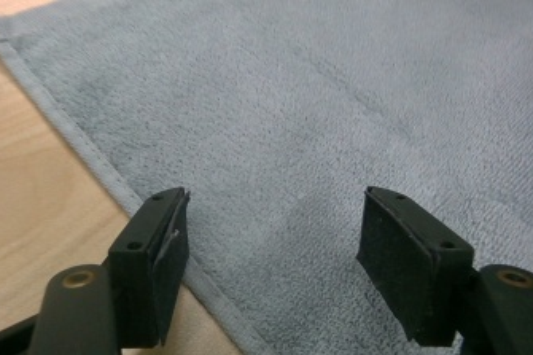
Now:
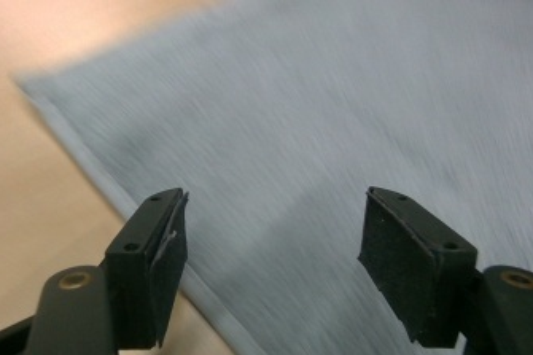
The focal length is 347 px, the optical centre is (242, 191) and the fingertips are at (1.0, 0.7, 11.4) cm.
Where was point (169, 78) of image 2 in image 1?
[136, 32]
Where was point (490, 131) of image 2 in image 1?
[455, 103]
